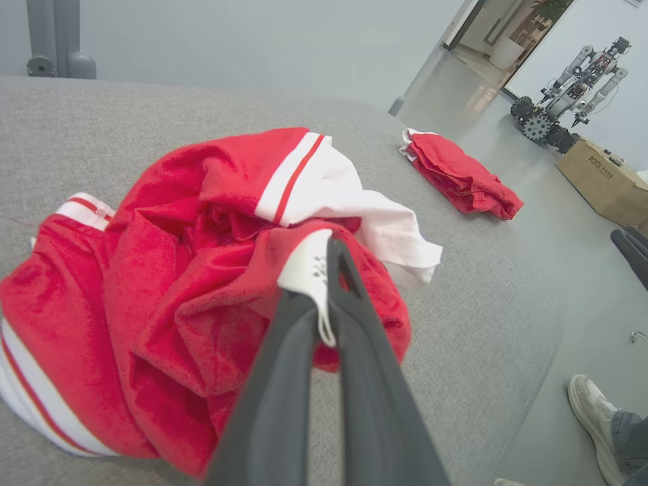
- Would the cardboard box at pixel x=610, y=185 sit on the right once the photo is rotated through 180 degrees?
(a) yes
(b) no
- b
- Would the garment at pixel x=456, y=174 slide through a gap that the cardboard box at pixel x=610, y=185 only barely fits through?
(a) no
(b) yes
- b
